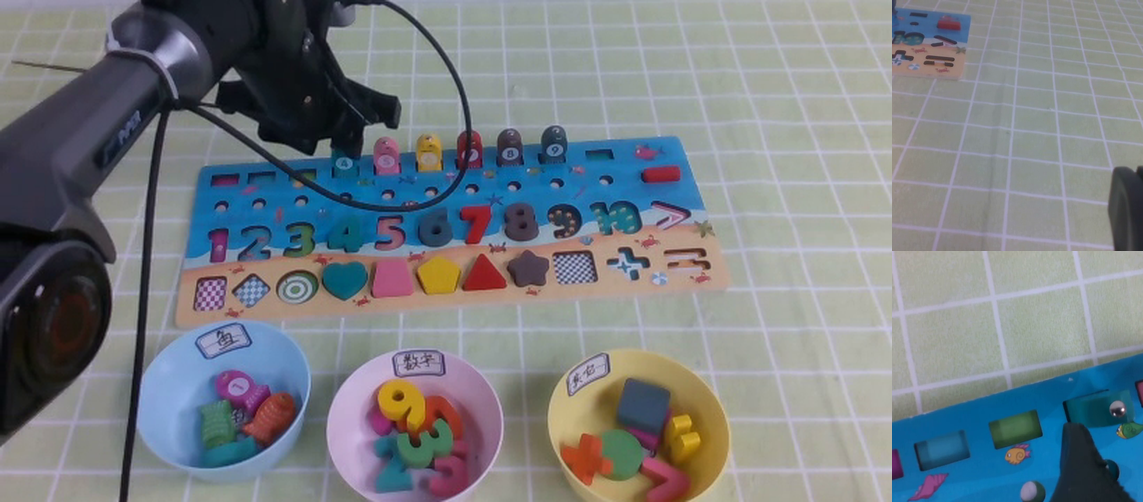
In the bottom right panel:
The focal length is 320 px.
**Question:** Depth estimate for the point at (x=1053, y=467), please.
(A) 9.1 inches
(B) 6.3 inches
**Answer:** B

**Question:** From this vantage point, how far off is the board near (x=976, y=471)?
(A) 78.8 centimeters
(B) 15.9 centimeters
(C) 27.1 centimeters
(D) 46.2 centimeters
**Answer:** B

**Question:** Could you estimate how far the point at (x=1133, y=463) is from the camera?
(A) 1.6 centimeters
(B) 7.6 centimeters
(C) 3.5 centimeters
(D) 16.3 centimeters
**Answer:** D

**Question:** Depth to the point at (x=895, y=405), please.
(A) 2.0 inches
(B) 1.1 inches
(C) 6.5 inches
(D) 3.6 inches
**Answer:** C

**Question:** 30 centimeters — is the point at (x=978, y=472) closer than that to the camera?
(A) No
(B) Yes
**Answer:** B

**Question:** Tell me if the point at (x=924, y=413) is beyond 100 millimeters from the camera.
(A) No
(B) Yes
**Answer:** B

